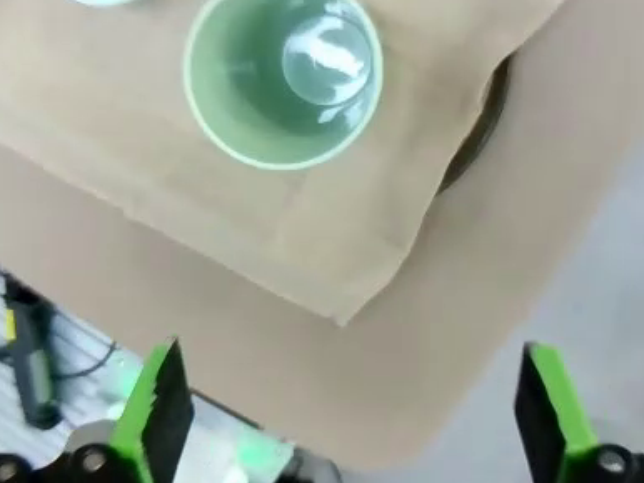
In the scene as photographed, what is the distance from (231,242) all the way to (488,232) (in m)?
0.192

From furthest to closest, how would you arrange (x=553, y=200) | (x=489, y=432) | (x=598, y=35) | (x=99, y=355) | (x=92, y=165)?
(x=489, y=432) > (x=99, y=355) > (x=92, y=165) > (x=553, y=200) > (x=598, y=35)

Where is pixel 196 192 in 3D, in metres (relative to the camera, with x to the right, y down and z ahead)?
(-0.091, -0.035, 0.428)

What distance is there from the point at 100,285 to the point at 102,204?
7.2 cm

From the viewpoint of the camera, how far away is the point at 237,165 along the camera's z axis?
427 mm

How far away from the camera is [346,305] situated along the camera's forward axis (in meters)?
0.459

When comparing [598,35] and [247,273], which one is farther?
[247,273]

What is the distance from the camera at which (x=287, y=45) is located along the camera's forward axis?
39.5 centimetres

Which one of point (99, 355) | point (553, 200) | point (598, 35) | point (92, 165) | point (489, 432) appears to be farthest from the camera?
point (489, 432)

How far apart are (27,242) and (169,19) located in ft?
0.772

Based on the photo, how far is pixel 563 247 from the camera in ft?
1.388

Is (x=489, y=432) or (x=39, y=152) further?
(x=489, y=432)

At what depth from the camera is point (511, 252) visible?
43.0 cm

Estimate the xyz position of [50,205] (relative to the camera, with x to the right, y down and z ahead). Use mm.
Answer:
(-228, -28, 474)

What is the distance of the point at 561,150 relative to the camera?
401 mm

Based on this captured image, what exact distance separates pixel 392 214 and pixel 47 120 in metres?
0.272

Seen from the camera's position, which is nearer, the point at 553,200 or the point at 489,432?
the point at 553,200

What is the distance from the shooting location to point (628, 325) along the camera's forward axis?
1.363 m

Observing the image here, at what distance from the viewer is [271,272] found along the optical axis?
461 millimetres

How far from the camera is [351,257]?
42.6 cm

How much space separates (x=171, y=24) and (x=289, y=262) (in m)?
0.192

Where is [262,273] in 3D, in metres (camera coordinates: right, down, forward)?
(-0.046, 0.025, 0.463)

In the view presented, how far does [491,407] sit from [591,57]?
4.217ft
